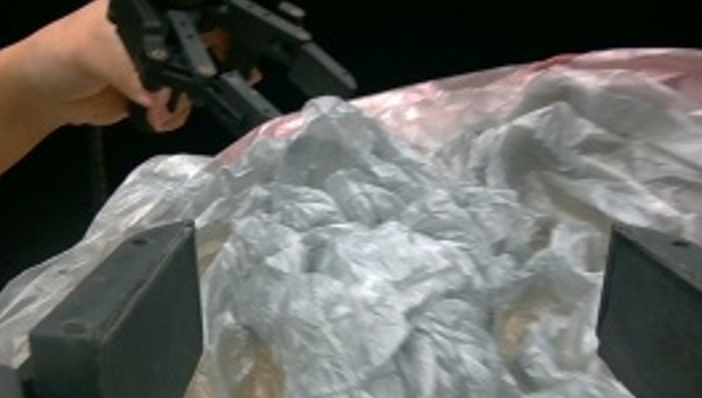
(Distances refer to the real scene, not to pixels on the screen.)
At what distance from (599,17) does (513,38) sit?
0.235m

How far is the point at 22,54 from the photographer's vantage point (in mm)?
350

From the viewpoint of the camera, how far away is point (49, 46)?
1.074 feet

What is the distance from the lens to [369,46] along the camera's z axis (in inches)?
49.65

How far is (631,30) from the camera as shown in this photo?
1.460 m

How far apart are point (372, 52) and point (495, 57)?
0.308 meters

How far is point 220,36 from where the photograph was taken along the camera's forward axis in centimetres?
33.7

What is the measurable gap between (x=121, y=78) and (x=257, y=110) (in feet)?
0.303

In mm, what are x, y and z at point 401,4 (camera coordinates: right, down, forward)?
(107, -410, 1236)

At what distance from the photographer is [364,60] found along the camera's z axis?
1273 millimetres

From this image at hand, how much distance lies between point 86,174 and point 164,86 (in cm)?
109.0

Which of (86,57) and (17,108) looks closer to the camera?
(86,57)

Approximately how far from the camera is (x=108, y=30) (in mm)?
309

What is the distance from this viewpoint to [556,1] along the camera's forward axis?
1.349 m

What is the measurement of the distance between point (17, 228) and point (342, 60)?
81.0 centimetres

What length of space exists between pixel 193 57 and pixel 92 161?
1.090 metres

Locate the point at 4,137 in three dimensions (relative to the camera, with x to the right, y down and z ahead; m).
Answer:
(-0.229, -0.040, 0.382)

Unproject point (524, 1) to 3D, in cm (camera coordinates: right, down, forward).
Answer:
(39.1, -44.4, 132.0)

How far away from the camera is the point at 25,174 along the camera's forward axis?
1.228 m
